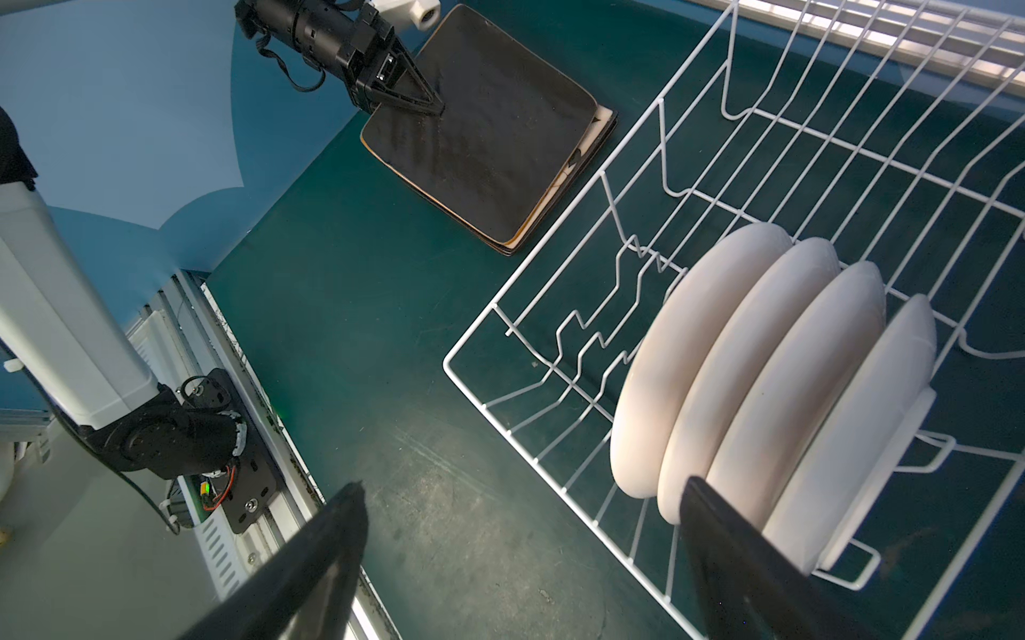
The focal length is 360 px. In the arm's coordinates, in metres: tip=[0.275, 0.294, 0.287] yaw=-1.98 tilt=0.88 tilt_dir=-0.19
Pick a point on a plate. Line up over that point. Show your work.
Plate: pixel (717, 283)
Spot straight below the gripper: (587, 460)
Gap right in the image ≈ 0.087 m
Gap up in the image ≈ 0.085 m
Image right, in the arm's axes = (cos(yaw), sin(yaw)) = (cos(-1.98), sin(-1.98)) = (-0.398, -0.917)
Image up, in the arm's axes = (-sin(yaw), cos(yaw)) = (0.917, -0.398)
Move = gap right × image right + gap up × image up = 0.087 × (-0.398, -0.917) + 0.085 × (0.917, -0.398) = (0.043, -0.114) m
Target = tip + move = (0.275, 0.294) + (0.043, -0.114) = (0.318, 0.180) m
Length of the move = √(0.043² + (-0.114)²) = 0.122 m
Lined up to begin with (within 0.02 m)? 0.122 ≥ 0.02, so no
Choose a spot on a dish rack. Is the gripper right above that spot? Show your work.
Dish rack: pixel (881, 167)
Spot straight below the gripper: (587, 460)
Gap right in the image ≈ 0.295 m
Gap up in the image ≈ 0.235 m
Image right, in the arm's axes = (cos(yaw), sin(yaw)) = (cos(-1.98), sin(-1.98)) = (-0.398, -0.917)
Image up, in the arm's axes = (-sin(yaw), cos(yaw)) = (0.917, -0.398)
Move = gap right × image right + gap up × image up = 0.295 × (-0.398, -0.917) + 0.235 × (0.917, -0.398) = (0.098, -0.364) m
Target = tip + move = (0.275, 0.294) + (0.098, -0.364) = (0.373, -0.070) m
Length of the move = √(0.098² + (-0.364)²) = 0.377 m
Lined up (within 0.02 m)? 0.377 ≥ 0.02, so no
